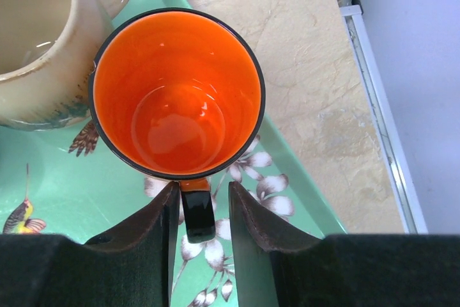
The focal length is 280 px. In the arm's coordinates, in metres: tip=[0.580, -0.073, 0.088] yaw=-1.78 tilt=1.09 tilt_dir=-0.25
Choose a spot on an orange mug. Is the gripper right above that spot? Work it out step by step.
Orange mug: pixel (177, 96)
Spot straight below the gripper: (204, 186)
Gap right in the image ≈ -0.015 m
Gap up in the image ≈ 0.050 m
Image right, in the arm's axes = (cos(yaw), sin(yaw)) = (cos(-1.78), sin(-1.78)) = (-0.208, -0.978)
Image up, in the arm's axes = (-sin(yaw), cos(yaw)) = (0.978, -0.208)
Move = gap right · image right + gap up · image up = -0.015 · (-0.208, -0.978) + 0.050 · (0.978, -0.208) = (0.052, 0.004) m
Goal = tip + move = (0.580, -0.073) + (0.052, 0.004) = (0.632, -0.069) m
Distance to move = √(0.052² + 0.004²) = 0.052 m
Lined up (within 0.02 m)? 0.052 ≥ 0.02, so no
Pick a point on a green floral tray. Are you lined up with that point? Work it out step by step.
Green floral tray: pixel (91, 191)
Spot straight below the gripper: (204, 186)
Gap right in the image ≈ -0.080 m
Gap up in the image ≈ 0.001 m
Image right, in the arm's axes = (cos(yaw), sin(yaw)) = (cos(-1.78), sin(-1.78)) = (-0.208, -0.978)
Image up, in the arm's axes = (-sin(yaw), cos(yaw)) = (0.978, -0.208)
Move = gap right · image right + gap up · image up = -0.080 · (-0.208, -0.978) + 0.001 · (0.978, -0.208) = (0.018, 0.078) m
Goal = tip + move = (0.580, -0.073) + (0.018, 0.078) = (0.598, 0.005) m
Distance to move = √(0.018² + 0.078²) = 0.080 m
Lined up (within 0.02 m)? 0.080 ≥ 0.02, so no
